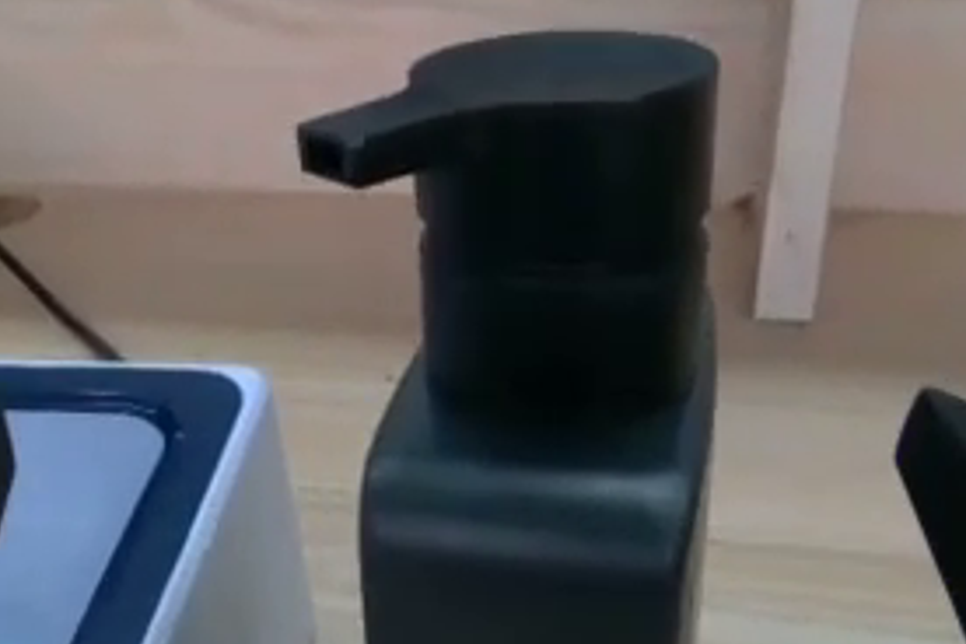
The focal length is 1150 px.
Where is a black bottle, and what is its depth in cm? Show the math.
Pixel: (537, 474)
Opposite edges: (361, 542), (700, 545)
Size in the image = √((700 - 361)² + (545 - 542)²) = 339 px
True size ≈ 3.3 cm
Depth = focal length · true size / size in the image = 1150 · 3.3 / 339 = 11.2 cm
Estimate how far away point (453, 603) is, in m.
0.114
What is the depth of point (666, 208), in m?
0.106
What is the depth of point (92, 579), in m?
0.169
